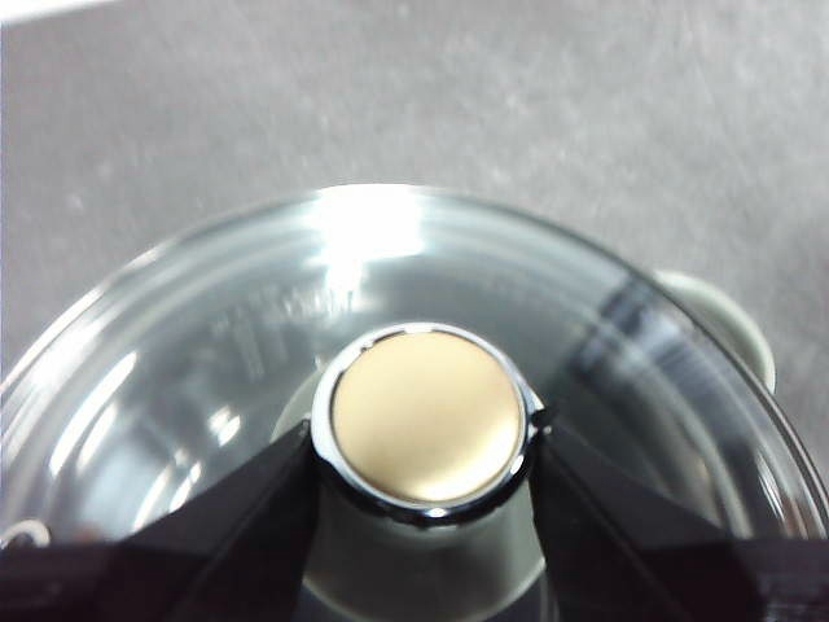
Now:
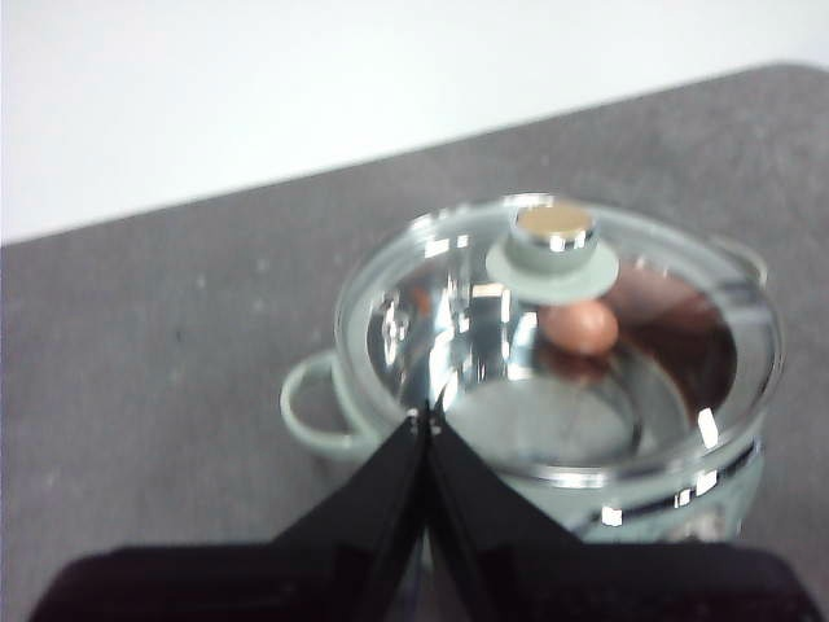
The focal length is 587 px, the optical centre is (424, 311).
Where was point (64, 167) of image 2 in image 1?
out of view
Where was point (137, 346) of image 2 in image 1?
out of view
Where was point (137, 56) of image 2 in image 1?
out of view
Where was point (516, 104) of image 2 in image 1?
out of view
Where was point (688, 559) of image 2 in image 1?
on the gripper
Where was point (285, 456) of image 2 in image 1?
out of view
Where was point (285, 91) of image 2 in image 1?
out of view
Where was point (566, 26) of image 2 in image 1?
out of view
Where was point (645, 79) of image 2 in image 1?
out of view
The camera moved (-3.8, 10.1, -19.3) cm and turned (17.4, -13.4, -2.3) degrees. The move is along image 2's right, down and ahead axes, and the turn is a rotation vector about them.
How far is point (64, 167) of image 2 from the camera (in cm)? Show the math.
Same point in image 1: out of view, so can't triangulate
Estimated depth ≈ 69.3 cm
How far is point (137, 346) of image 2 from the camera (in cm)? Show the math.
Same point in image 1: out of view, so can't triangulate
Estimated depth ≈ 55.0 cm
